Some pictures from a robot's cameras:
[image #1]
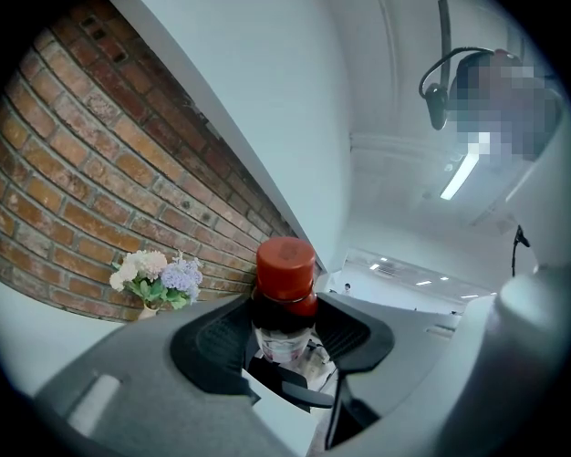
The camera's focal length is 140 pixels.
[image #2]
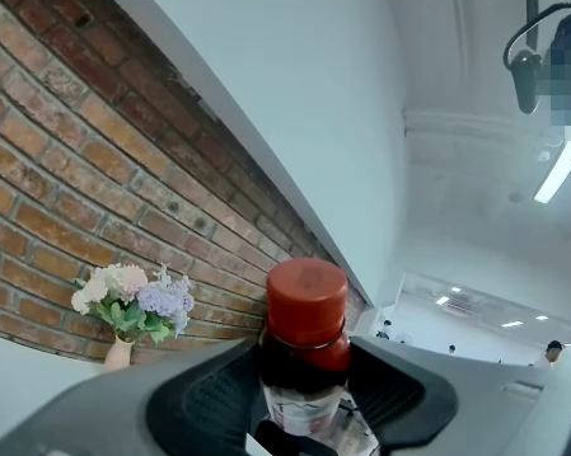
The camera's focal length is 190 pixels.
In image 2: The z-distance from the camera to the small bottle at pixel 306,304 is 6 cm.
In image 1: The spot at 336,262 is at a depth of 251 cm.
